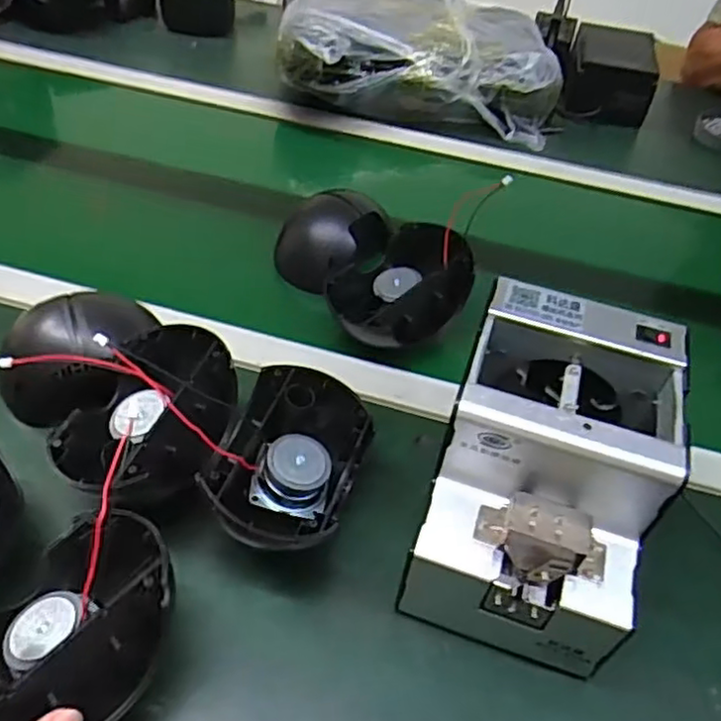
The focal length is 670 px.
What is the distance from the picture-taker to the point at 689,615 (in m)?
0.437

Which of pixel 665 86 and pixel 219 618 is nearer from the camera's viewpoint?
pixel 219 618

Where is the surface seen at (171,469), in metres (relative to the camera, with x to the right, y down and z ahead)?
(-0.123, 0.072, 0.440)

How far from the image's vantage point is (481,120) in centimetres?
90.3

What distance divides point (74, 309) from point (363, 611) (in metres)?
0.298

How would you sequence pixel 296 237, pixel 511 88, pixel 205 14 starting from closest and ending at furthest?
pixel 296 237 → pixel 511 88 → pixel 205 14

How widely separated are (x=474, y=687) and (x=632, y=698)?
0.095 m

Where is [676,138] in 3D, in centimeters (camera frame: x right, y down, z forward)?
(51.2, -36.0, 108.9)

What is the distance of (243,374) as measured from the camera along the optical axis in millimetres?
481

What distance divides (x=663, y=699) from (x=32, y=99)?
3.922 ft

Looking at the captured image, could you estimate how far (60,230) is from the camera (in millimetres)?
1155

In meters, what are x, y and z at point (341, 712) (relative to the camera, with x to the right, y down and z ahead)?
(-0.011, 0.204, 0.391)

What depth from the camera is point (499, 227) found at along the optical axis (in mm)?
1316

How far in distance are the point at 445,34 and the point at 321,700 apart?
0.828 meters

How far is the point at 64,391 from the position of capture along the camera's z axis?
482 mm

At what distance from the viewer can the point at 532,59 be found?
878mm

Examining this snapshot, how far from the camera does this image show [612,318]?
42.5cm

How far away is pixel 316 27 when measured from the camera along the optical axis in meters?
0.825

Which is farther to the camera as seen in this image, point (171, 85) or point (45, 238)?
point (45, 238)

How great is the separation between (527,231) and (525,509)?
1.025m

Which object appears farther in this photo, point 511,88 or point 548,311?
point 511,88

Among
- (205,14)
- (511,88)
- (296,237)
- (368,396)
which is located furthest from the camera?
(205,14)

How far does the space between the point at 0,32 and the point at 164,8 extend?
24.1 centimetres
